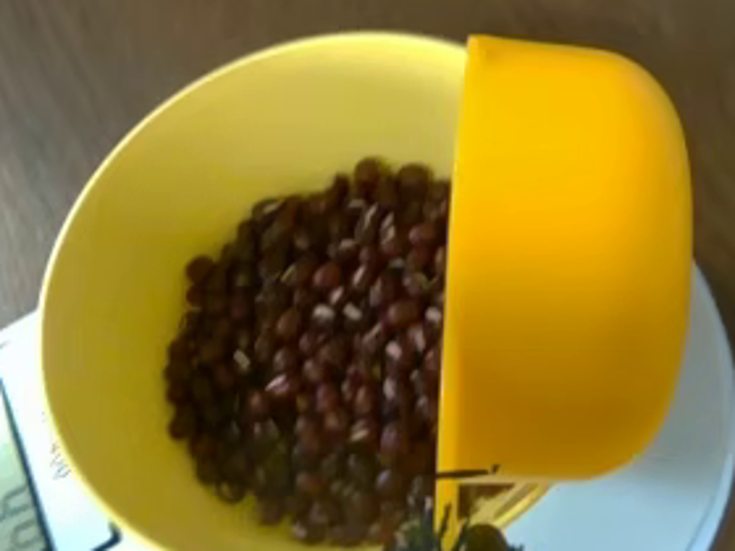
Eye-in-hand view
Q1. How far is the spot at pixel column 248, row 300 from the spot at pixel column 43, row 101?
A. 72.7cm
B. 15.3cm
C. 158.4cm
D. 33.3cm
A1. B

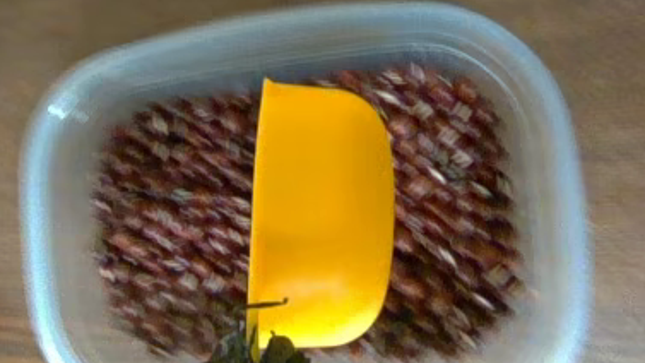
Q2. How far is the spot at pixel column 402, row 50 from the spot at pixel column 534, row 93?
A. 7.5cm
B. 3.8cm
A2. B

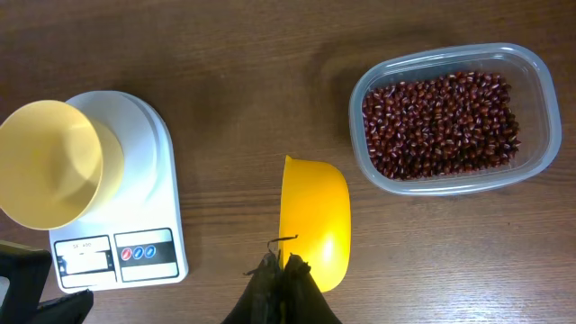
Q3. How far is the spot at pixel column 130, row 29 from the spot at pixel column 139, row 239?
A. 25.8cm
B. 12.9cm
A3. A

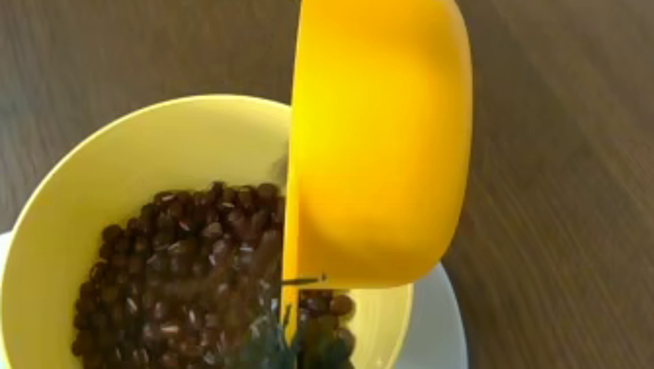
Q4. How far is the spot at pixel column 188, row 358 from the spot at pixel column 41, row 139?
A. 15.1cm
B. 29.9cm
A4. A

